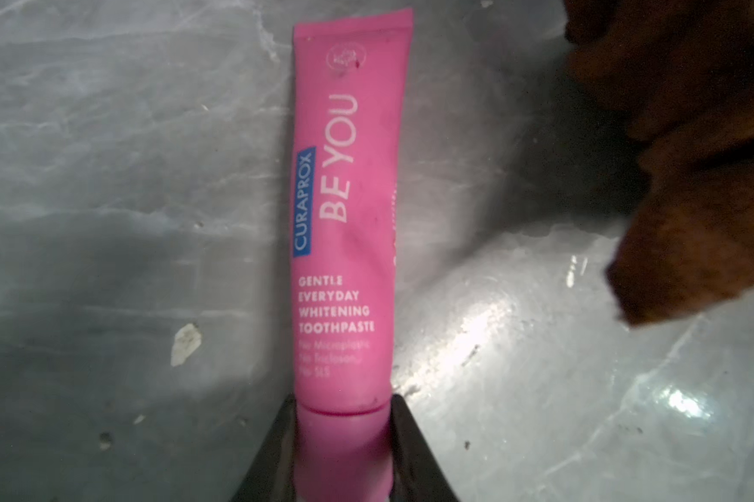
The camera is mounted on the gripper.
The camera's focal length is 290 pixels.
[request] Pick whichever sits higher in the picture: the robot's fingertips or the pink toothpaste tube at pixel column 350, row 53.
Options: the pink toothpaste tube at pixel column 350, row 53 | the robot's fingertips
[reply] the pink toothpaste tube at pixel column 350, row 53
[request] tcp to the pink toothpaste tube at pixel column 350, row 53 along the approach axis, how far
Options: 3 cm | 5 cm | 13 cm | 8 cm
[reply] 5 cm
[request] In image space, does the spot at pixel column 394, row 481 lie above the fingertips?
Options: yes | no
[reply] no
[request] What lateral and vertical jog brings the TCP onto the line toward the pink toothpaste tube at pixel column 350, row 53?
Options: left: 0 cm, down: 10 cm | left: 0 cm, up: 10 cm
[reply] left: 0 cm, up: 10 cm
